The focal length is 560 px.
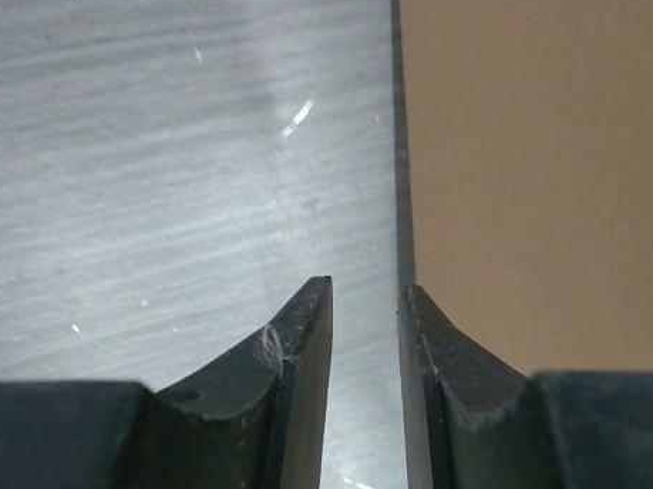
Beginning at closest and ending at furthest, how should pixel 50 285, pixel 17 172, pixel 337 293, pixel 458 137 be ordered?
pixel 458 137, pixel 17 172, pixel 50 285, pixel 337 293

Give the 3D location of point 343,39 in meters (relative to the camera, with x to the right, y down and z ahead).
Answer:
(0.008, -0.102, 0.271)

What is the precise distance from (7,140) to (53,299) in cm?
8.3

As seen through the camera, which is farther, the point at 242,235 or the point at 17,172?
the point at 242,235

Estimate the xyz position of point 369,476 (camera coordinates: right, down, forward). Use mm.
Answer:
(30, 160, 390)

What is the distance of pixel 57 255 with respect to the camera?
285mm

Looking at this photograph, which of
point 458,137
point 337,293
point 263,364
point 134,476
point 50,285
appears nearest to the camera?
point 134,476

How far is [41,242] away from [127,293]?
4.8cm

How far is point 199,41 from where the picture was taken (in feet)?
0.850

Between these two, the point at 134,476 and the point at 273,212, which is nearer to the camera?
the point at 134,476

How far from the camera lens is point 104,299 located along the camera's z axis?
11.80 inches

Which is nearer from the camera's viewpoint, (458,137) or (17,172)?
(458,137)

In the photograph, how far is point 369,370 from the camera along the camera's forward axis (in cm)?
35.4

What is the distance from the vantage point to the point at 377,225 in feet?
1.036

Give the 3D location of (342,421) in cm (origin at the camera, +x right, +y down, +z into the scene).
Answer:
(1.1, 11.4, 36.6)

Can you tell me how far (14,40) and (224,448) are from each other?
0.830 feet

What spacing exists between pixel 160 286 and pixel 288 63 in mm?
134

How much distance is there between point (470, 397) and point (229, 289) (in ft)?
0.823

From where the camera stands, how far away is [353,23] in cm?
26.9

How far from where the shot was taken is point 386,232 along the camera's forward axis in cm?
31.9

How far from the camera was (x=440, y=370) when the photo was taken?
0.279 ft

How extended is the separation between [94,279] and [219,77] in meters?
0.122

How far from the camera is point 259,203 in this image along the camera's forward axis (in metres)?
0.296
